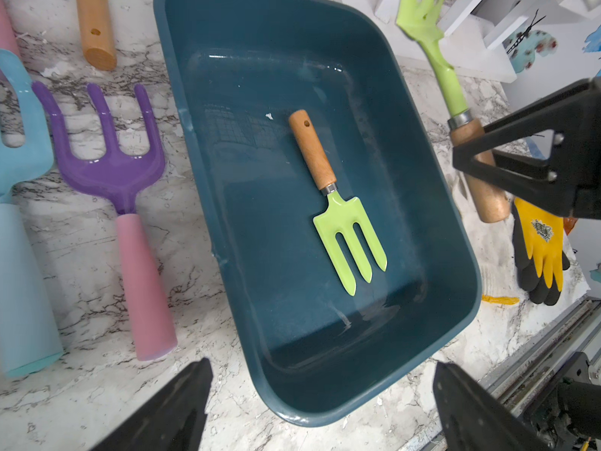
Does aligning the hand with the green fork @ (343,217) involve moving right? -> Yes.
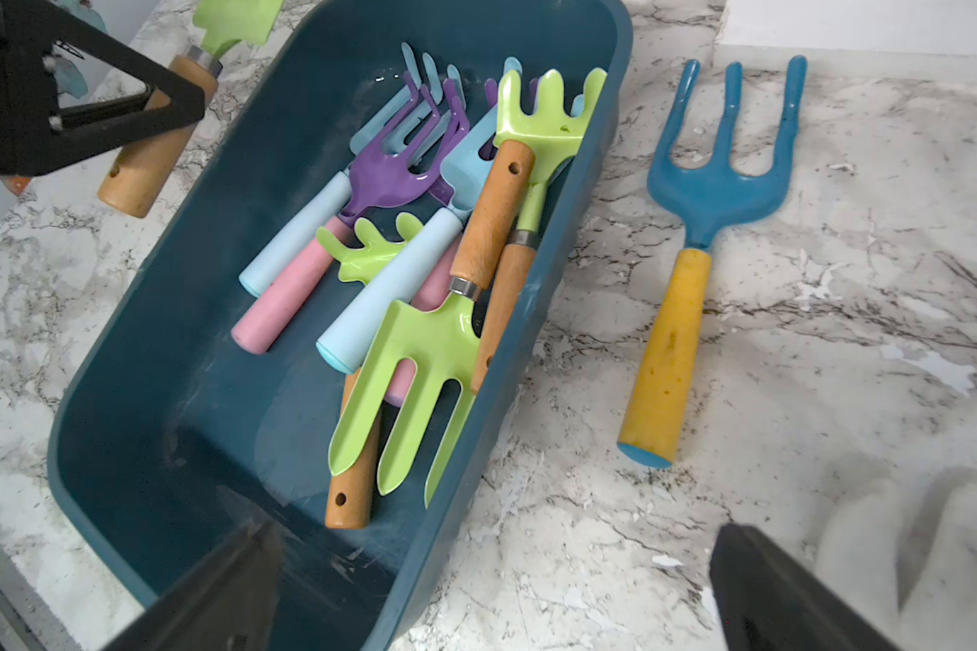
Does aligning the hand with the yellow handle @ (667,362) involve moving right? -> Yes.
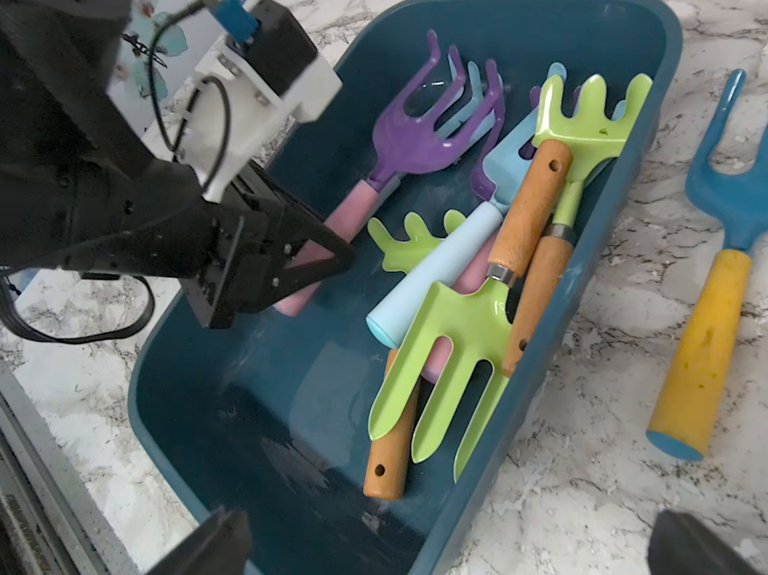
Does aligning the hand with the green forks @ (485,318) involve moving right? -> Yes.
